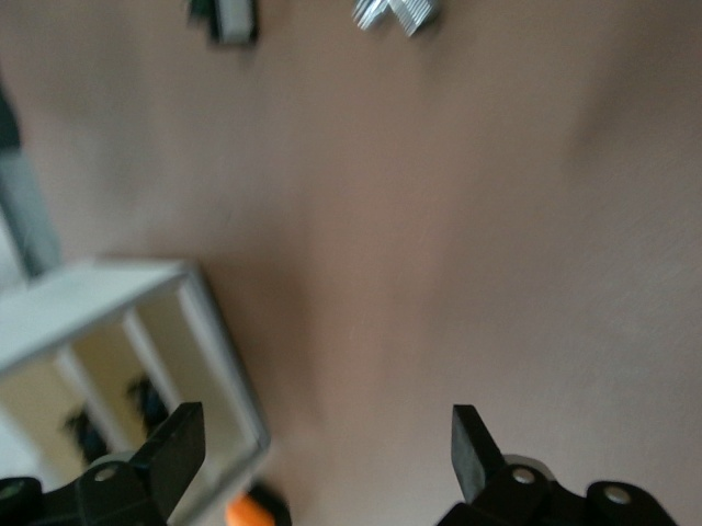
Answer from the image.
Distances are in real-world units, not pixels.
The spot at (43, 50) lies at a distance from the spot at (636, 184) of about 63.4 centimetres.
The segment joining the spot at (611, 413) and the spot at (185, 309) has a length of 43.1 centimetres.
In this photo, of the spot at (245, 318) and the spot at (601, 81), the one closer to the camera is the spot at (601, 81).
From where the picture was taken, the spot at (636, 184) is about 20.2 centimetres away.
The spot at (43, 50) has a depth from the camera of 50.8 centimetres.
The camera sees the spot at (611, 413) at a depth of 26.0 centimetres.
